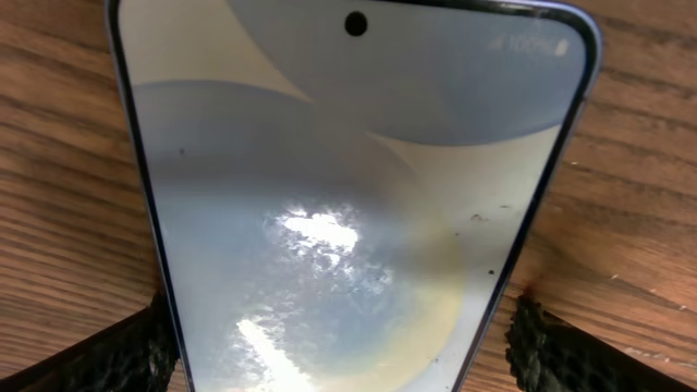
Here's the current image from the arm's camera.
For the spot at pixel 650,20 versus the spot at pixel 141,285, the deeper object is the spot at pixel 141,285.
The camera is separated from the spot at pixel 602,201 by 3.0in.
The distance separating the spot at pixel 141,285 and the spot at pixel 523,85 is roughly 3.9in.
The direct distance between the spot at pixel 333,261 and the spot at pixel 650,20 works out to 2.9in.
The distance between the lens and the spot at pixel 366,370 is 3.9in.
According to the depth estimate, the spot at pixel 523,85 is 2.4in from the camera.
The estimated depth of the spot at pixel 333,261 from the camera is 3.1in.
